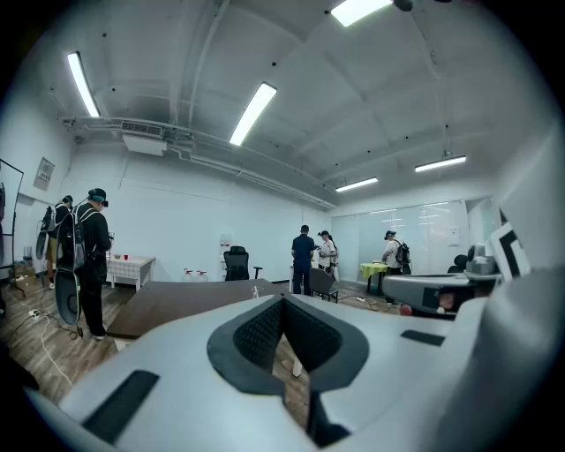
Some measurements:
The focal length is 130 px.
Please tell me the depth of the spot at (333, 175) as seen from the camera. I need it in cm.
420 centimetres

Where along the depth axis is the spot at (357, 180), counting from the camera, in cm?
460 centimetres

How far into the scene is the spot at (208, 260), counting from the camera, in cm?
291 centimetres

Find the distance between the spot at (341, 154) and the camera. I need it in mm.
3559 millimetres

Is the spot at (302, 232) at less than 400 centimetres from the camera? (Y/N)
Y

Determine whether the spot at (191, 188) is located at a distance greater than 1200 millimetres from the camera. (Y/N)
Y

